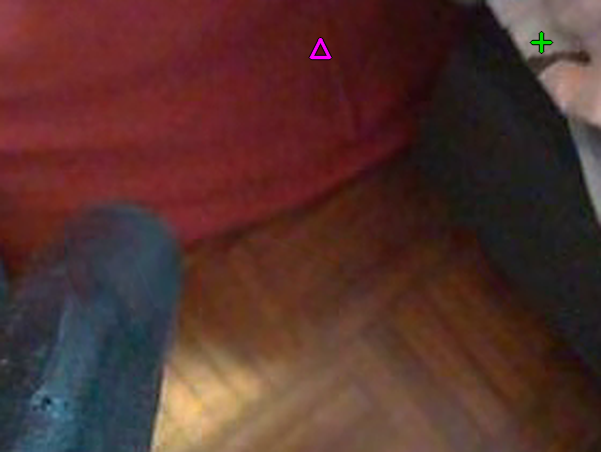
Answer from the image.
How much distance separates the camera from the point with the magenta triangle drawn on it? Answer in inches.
21.0in.
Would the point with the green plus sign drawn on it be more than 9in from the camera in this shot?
Yes.
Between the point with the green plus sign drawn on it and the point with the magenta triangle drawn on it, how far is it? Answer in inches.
7.7in.
